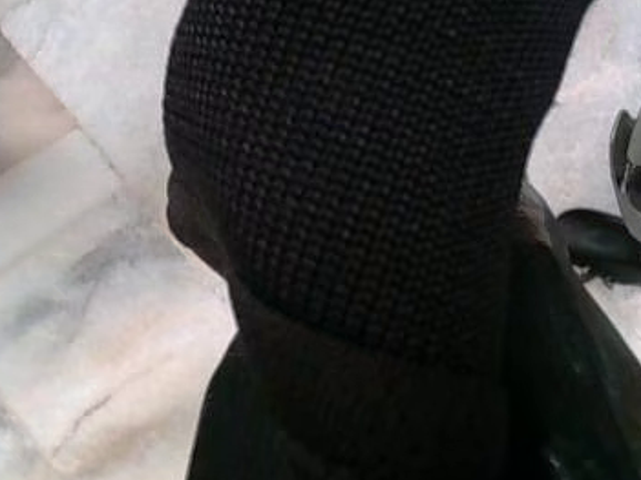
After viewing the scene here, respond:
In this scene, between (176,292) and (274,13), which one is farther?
(176,292)

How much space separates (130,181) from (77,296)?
0.15 m

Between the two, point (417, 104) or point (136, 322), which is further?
point (136, 322)

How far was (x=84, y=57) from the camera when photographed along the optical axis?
976mm

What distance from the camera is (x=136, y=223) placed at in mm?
911

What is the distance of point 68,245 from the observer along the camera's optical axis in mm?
924

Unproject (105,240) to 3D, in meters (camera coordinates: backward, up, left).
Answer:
(-0.915, 0.002, 0.262)

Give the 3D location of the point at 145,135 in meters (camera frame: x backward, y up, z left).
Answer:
(-0.933, 0.133, 0.221)

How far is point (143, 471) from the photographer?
2.775 feet

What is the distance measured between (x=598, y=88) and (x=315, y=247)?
2.839 feet

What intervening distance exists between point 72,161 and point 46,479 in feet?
1.23

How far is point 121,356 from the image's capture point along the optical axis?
879 millimetres

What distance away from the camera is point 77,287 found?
2.983 ft

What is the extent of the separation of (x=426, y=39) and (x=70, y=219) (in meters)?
0.93

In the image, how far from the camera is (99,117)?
95.3 cm

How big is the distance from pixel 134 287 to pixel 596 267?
525 mm

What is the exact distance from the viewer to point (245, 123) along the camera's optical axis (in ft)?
0.19

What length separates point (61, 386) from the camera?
888 millimetres

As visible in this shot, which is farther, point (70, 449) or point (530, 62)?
point (70, 449)

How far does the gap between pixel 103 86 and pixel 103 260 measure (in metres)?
0.23

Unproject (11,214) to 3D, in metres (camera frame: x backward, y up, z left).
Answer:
(-0.950, 0.034, 0.390)
